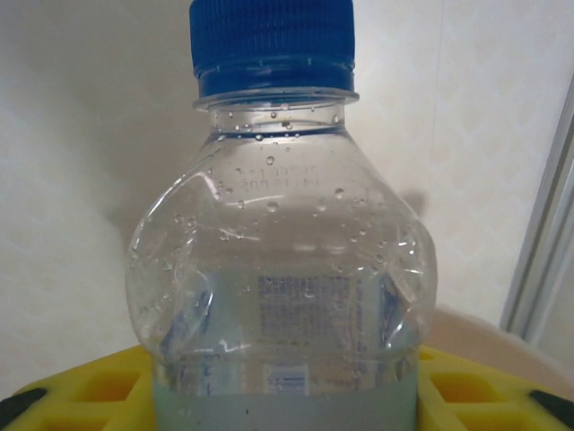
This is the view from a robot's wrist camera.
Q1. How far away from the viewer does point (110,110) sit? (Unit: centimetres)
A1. I'd say 33.2 cm.

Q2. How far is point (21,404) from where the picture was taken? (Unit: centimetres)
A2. Maybe 6.0 cm.

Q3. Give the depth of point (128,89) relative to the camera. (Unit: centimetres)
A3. About 32.4 cm from the camera.

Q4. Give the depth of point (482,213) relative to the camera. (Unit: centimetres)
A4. It's about 45.0 cm away.

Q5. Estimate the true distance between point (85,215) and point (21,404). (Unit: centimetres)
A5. Roughly 37.1 cm in a straight line.

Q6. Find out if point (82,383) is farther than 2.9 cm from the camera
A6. Yes

